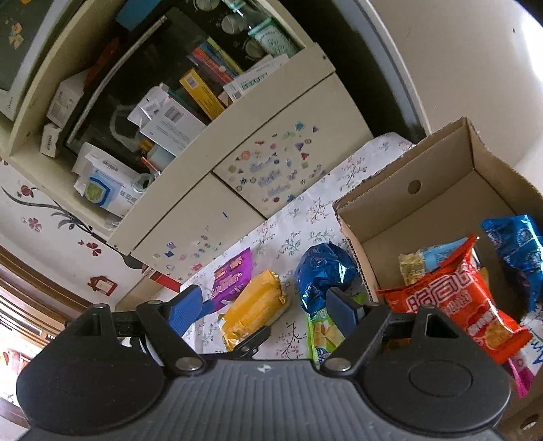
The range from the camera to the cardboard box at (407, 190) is 24.1 centimetres.
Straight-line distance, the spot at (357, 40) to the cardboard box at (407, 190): 28.0 centimetres.
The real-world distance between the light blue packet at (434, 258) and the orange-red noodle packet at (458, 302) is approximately 6.1 centimetres.
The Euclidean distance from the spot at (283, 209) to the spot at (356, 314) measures 37.8 centimetres.
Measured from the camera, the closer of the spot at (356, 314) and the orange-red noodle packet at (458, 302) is the spot at (356, 314).
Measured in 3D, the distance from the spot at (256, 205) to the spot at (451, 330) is 41.2 centimetres.
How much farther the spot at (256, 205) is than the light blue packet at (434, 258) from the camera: 28.0 centimetres.
